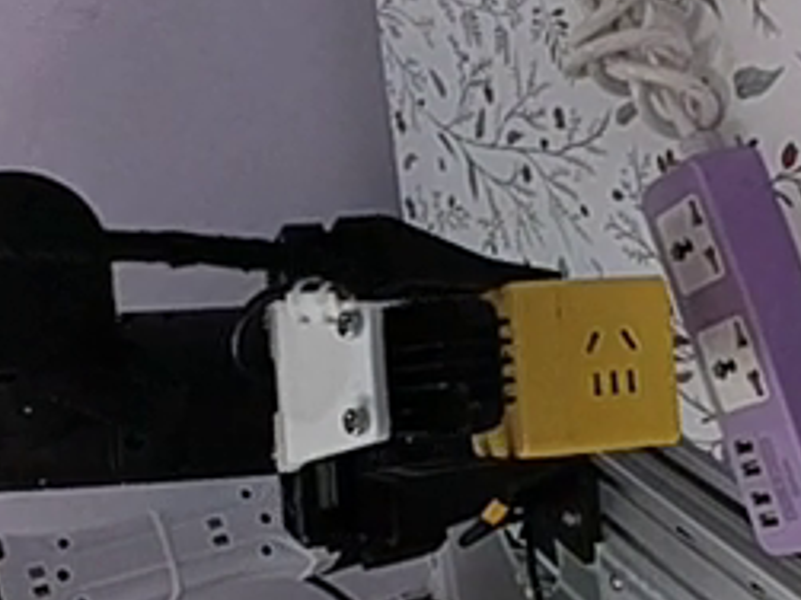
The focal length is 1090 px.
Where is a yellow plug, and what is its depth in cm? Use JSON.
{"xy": [582, 343], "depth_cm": 36.8}
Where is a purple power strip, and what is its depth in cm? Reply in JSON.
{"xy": [796, 448], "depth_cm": 39.5}
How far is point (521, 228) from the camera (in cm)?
63.0
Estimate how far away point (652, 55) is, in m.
0.422
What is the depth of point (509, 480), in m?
0.367
